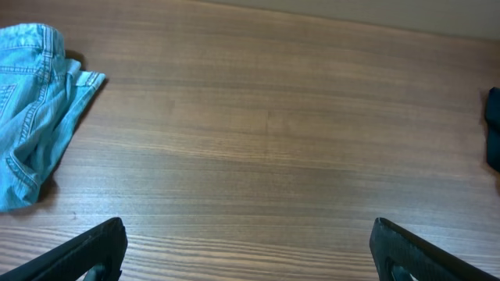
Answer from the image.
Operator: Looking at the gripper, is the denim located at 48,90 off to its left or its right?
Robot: left
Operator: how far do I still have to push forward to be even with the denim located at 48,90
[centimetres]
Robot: 30.7
